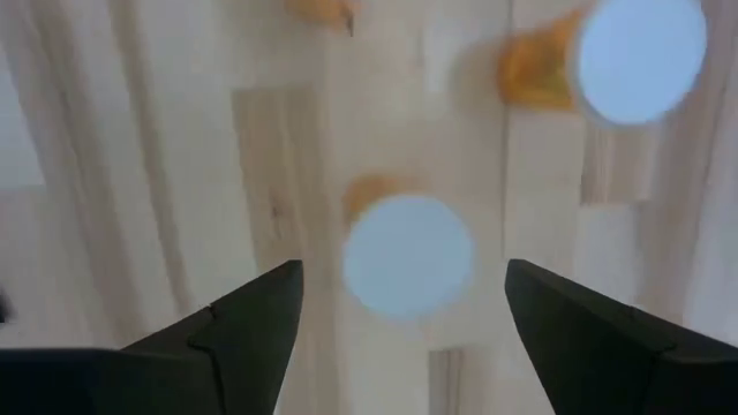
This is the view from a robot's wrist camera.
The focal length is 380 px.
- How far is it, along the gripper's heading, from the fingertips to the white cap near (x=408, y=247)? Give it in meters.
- 0.020 meters.
